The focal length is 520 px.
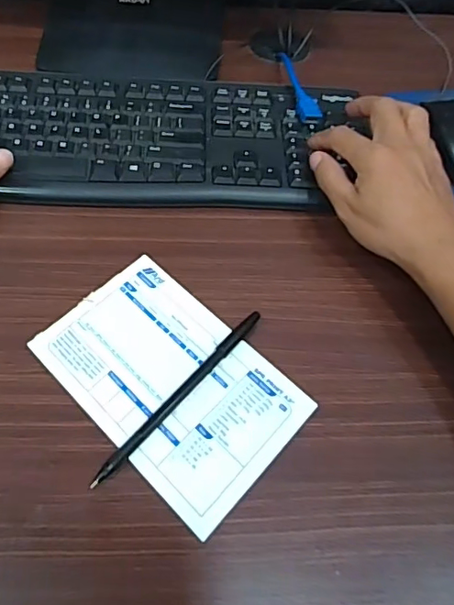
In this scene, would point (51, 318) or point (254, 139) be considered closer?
point (51, 318)

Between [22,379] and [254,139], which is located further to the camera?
[254,139]

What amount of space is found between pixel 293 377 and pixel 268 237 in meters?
0.12

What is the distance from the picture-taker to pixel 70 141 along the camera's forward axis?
42.4 centimetres

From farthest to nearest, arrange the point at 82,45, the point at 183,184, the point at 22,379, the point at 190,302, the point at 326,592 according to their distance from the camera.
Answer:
the point at 82,45 > the point at 183,184 > the point at 190,302 > the point at 22,379 > the point at 326,592

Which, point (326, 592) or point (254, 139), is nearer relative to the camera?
point (326, 592)

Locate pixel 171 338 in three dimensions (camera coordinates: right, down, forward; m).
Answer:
(-0.039, 0.024, 0.364)

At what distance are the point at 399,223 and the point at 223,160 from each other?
154 millimetres

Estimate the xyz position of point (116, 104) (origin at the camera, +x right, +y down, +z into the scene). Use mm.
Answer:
(-101, -180, 452)

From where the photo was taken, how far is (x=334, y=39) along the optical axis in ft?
1.91

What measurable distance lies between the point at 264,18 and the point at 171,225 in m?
0.34

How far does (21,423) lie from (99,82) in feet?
1.04

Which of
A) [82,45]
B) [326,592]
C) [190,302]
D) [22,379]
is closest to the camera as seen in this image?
[326,592]

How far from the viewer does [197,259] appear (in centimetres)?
39.8

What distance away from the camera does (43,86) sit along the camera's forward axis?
1.491ft

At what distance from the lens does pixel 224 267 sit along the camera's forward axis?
0.40 meters

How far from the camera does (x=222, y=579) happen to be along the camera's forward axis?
0.30 m

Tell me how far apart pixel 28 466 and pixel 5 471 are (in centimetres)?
1.3

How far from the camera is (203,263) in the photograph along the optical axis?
0.40 m

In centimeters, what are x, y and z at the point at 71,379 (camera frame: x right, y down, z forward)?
(-10.2, 4.8, 34.1)

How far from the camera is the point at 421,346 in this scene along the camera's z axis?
0.39m

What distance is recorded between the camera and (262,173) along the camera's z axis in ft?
1.41

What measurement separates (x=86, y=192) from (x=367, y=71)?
0.34 m
